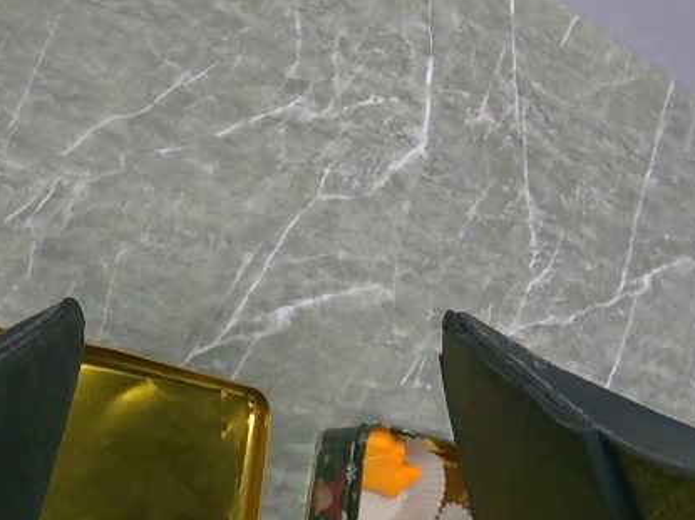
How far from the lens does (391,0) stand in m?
0.568

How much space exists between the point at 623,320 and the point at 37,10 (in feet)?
1.746

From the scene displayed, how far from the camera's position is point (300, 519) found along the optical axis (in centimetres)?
39.7

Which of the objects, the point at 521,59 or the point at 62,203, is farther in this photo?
the point at 521,59

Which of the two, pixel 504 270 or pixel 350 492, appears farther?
pixel 504 270

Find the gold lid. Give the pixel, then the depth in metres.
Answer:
(139,507), 0.350 metres

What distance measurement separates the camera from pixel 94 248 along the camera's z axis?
1.234ft

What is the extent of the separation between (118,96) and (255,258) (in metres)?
0.138

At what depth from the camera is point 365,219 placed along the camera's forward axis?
0.487 metres

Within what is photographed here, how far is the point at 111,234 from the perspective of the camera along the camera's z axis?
38.4cm

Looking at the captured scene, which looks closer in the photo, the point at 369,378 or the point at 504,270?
the point at 369,378

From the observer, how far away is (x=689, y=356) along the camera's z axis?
25.06 inches

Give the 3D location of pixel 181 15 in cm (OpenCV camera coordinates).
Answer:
(-11.8, -17.4, 45.3)

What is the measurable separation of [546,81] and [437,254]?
9.80 inches

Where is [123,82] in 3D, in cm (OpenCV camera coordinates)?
(-14.7, -11.6, 41.5)

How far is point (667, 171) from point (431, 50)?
30.5cm

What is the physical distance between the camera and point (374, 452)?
0.386 metres

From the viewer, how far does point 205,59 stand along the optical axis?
45.3 cm
